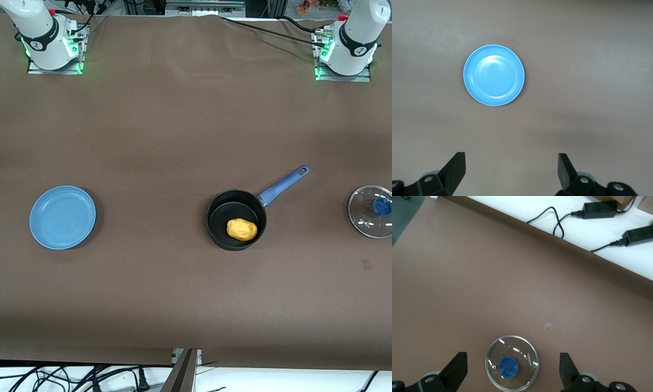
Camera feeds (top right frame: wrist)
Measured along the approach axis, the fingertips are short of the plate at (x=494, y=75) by thirty-eight centimetres.
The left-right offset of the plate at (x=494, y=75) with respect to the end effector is eight centimetres left.
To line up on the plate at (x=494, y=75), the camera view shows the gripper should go up.
